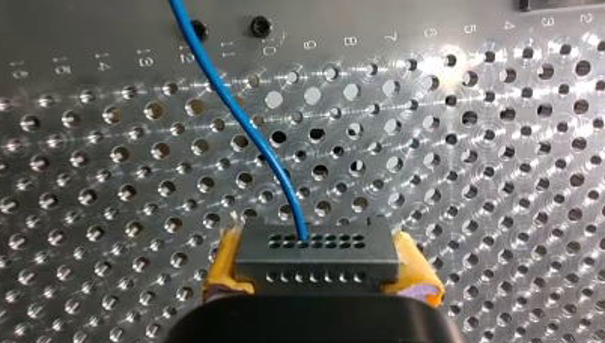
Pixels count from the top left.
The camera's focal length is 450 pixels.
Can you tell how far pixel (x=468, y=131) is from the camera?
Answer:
239 mm
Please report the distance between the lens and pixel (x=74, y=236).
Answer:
240 mm
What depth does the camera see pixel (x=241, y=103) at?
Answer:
230 mm
